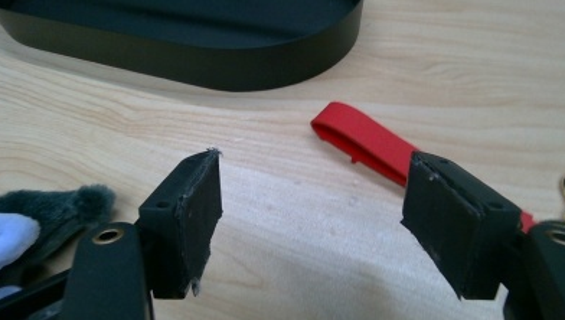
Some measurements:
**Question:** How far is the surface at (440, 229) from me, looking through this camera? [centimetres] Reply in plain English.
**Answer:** The surface at (440, 229) appears at a camera distance of 7.7 centimetres.

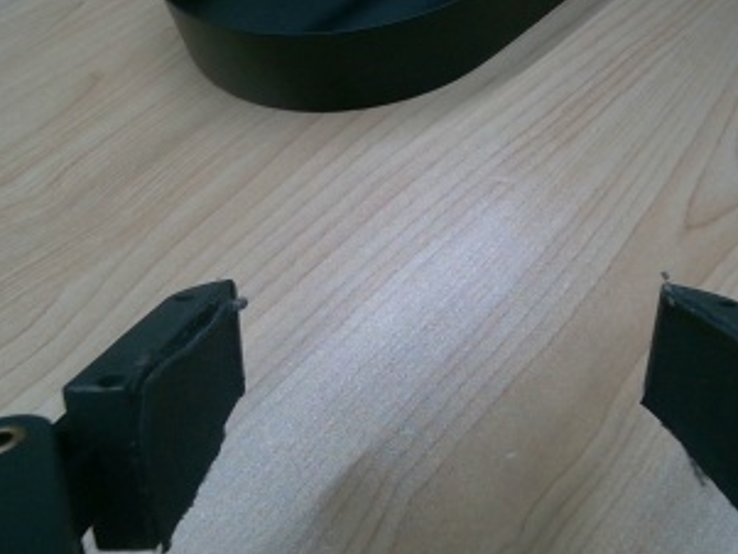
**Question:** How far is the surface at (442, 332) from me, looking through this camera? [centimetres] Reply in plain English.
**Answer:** The surface at (442, 332) appears at a camera distance of 14.1 centimetres.

